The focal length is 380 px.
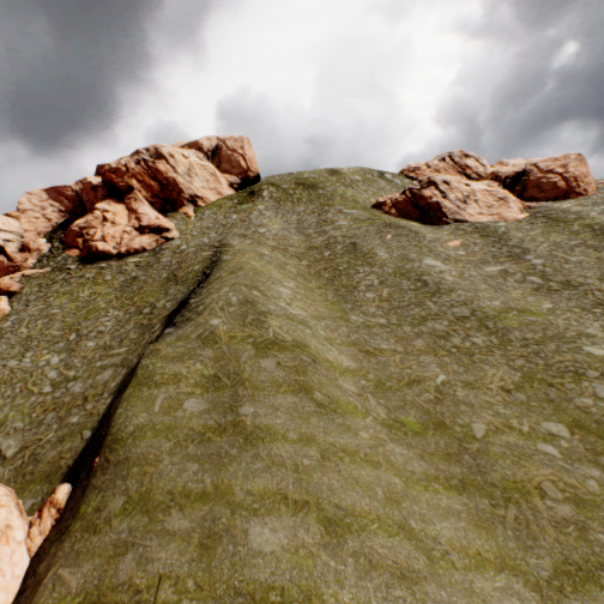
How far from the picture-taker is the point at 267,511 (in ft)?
43.6

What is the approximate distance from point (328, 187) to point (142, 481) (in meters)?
54.4

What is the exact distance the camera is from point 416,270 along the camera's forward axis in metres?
33.8

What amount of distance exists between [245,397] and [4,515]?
1066cm

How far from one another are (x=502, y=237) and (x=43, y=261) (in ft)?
181

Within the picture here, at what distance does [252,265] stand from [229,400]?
1629cm

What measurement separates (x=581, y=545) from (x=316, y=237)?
36429mm

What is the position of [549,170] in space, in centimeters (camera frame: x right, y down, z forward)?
(2986, -1591, 4711)

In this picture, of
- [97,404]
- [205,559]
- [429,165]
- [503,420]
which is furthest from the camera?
[429,165]

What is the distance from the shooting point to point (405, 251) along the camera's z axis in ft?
124

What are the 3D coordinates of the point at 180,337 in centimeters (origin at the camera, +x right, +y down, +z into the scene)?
(-752, 216, 2343)

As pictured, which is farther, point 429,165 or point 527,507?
point 429,165

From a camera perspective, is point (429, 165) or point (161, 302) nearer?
point (161, 302)

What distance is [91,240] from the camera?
48.6 metres

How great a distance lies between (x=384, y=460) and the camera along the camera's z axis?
1654cm

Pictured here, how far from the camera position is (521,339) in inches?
953

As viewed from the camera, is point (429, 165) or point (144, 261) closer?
point (144, 261)

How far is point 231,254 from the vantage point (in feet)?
128

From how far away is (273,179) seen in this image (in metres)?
66.7

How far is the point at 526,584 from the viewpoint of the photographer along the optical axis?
12.6 metres

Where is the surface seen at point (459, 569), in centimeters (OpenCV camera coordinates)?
(505, 861, 1254)

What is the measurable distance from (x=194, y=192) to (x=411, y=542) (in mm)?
56346

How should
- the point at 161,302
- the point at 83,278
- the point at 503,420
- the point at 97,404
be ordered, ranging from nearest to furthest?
the point at 503,420
the point at 97,404
the point at 161,302
the point at 83,278
